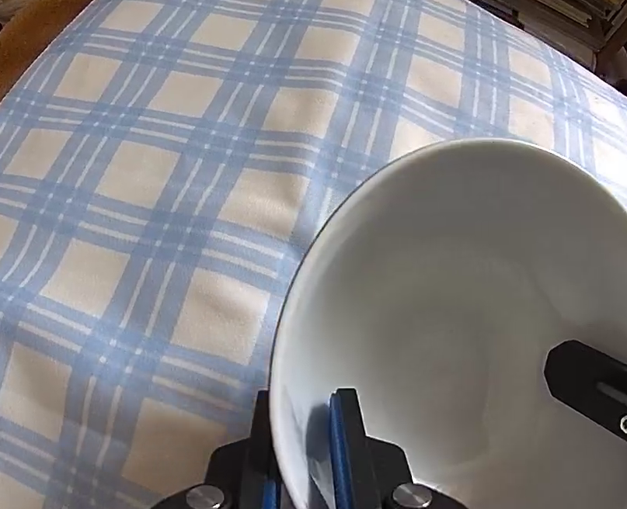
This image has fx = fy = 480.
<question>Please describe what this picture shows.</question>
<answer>A gripper with black fingers is positioned around the rim of a white bowl, above a blue and cream checked cloth.</answer>
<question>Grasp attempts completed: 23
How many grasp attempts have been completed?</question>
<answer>23 grasp attempts have been completed.</answer>
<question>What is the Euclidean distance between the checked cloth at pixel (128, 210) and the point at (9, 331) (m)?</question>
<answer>I get 0.067 m.</answer>
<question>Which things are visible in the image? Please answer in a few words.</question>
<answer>White bowl, checked cloth, black gripper fingers</answer>
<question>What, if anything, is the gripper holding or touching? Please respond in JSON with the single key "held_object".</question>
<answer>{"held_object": "white bowl"}</answer>
